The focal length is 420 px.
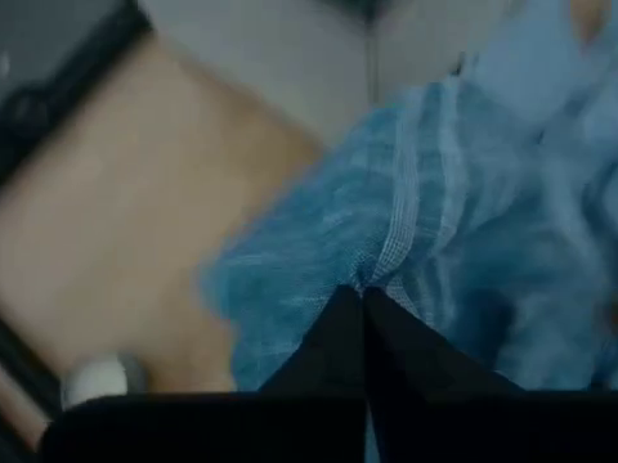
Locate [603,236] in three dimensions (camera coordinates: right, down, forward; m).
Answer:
(0.217, 0.003, 0.296)

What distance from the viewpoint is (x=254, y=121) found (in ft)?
1.38

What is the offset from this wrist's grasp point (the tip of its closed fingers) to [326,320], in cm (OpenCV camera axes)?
(-1.1, -0.2, -2.5)

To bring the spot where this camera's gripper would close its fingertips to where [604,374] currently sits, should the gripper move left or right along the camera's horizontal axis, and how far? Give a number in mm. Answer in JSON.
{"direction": "right", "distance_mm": 195}

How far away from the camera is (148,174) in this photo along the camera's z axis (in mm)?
423

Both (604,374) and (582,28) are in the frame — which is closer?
(604,374)

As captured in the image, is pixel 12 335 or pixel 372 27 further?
pixel 12 335

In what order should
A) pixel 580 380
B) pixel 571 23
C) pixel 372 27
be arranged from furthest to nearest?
1. pixel 571 23
2. pixel 580 380
3. pixel 372 27

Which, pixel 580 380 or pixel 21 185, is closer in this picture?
pixel 580 380

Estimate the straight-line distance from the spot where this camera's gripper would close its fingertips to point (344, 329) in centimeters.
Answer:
3.1

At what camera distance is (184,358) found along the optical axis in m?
0.37

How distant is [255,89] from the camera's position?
0.40m

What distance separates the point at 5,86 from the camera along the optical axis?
1.546 ft

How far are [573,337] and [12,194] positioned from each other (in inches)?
20.95

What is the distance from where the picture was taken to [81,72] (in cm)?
45.6

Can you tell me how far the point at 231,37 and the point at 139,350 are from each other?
279 mm

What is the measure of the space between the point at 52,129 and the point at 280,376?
0.49 meters

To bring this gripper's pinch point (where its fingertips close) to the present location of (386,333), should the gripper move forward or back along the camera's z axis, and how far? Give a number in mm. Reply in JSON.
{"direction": "back", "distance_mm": 31}

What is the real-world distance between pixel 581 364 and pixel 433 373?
294 millimetres

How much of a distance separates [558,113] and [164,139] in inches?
14.48

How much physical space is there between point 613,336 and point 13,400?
1.623 feet

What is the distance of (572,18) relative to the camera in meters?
0.37

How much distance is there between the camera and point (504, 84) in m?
0.35

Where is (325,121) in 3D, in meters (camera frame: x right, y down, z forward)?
(0.014, -0.092, 0.352)

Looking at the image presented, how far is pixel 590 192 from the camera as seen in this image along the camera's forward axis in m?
0.30

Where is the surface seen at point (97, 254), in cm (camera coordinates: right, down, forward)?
(-20.4, 2.2, 40.8)

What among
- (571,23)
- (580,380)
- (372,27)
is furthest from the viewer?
(571,23)
